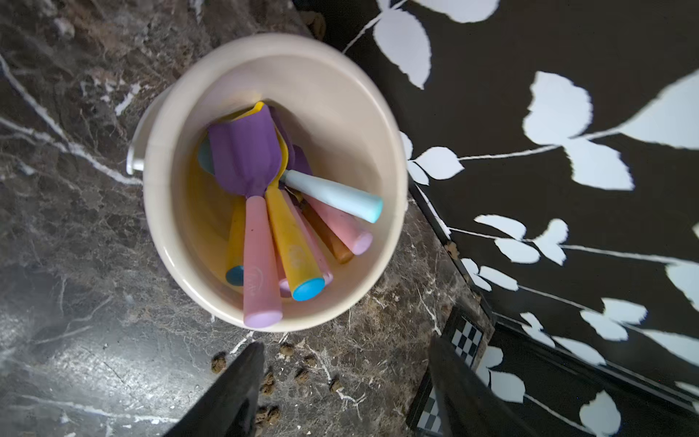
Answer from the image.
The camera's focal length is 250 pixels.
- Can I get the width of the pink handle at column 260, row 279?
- Approximately 2 centimeters.
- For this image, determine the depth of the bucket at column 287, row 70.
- Approximately 20 centimeters.
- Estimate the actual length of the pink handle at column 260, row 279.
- Approximately 10 centimeters.
